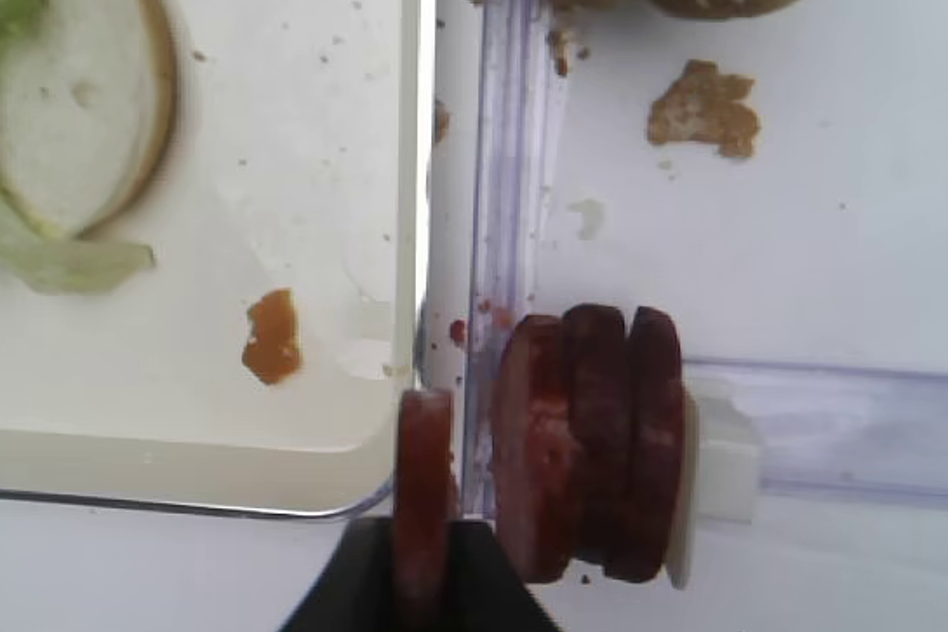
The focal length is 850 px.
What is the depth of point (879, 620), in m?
0.227
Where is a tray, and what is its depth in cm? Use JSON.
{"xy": [6, 389], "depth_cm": 24.4}
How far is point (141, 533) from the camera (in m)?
0.251
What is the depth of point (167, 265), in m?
0.230
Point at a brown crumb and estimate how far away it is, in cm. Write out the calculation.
Pixel: (701, 108)
Endpoints: (657, 99), (755, 115)
Span in the image = √((755 − 657)² + (115 − 99)²) = 99 px
True span ≈ 2.3 cm
Distance from the camera = focal length × true span / span in the image = 850 × 2.3 / 99 = 19.7 cm
